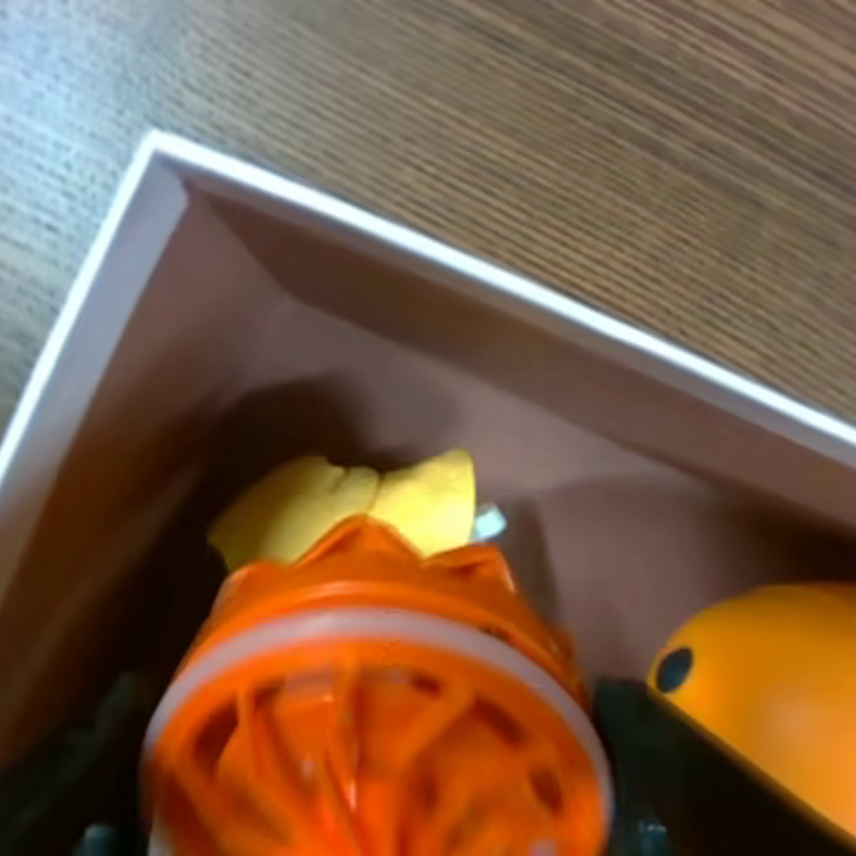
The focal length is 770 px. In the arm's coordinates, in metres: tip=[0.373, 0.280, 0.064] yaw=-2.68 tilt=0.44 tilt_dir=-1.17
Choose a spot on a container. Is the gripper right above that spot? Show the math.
Container: pixel (281, 331)
Where the gripper would land: (390, 708)
Offset right in the image ≈ -0.022 m
Offset up in the image ≈ 0.056 m
Image right, in the arm's axes = (cos(yaw), sin(yaw)) = (cos(-2.68), sin(-2.68)) = (-0.895, -0.445)
Image up, in the arm's axes = (-sin(yaw), cos(yaw)) = (0.445, -0.895)
Move = offset right × image right + offset up × image up = -0.022 × (-0.895, -0.445) + 0.056 × (0.445, -0.895) = (0.045, -0.040) m
Goal = tip + move = (0.373, 0.280) + (0.045, -0.040) = (0.418, 0.240) m
Distance to move = √(0.045² + (-0.040)²) = 0.060 m
Lined up (within 0.02 m)? 0.060 ≥ 0.02, so no
